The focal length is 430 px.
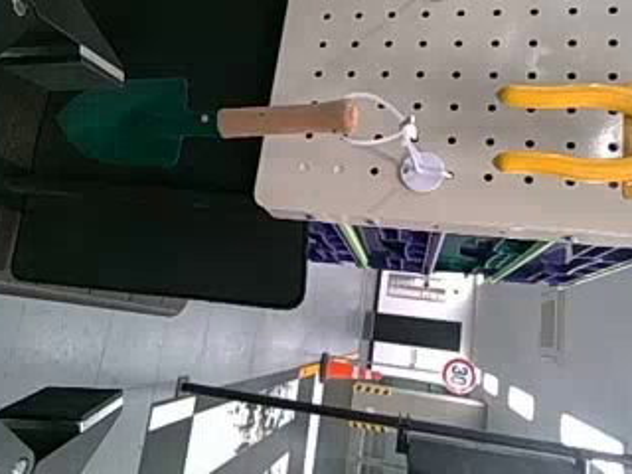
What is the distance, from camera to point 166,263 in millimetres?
406

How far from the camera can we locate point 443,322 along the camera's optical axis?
4.892 m

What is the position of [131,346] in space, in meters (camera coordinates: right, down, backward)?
(-0.750, 0.448, -1.757)

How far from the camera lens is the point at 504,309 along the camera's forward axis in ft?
12.962

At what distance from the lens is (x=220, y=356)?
8.142ft

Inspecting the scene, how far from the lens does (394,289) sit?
16.827ft

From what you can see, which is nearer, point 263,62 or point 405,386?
point 263,62

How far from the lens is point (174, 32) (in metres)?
0.443

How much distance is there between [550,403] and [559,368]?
0.317 m

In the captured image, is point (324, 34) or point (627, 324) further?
point (627, 324)

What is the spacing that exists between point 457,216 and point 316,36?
8.02 inches

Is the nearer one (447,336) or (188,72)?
(188,72)

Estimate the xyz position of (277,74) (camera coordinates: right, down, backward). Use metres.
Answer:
(-0.034, -0.144, -0.379)

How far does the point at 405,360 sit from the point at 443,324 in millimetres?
600

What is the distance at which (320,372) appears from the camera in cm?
447.8

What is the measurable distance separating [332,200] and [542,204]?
156mm

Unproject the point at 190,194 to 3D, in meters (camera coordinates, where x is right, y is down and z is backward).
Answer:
(-0.110, -0.038, -0.382)

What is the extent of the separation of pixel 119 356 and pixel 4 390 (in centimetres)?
45.7

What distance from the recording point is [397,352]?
4964 mm

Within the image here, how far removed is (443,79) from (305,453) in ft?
14.427

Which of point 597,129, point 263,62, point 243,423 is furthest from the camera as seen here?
point 243,423

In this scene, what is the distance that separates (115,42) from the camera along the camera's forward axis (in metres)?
0.455

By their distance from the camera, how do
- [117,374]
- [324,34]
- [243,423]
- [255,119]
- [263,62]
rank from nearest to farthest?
[255,119]
[324,34]
[263,62]
[117,374]
[243,423]
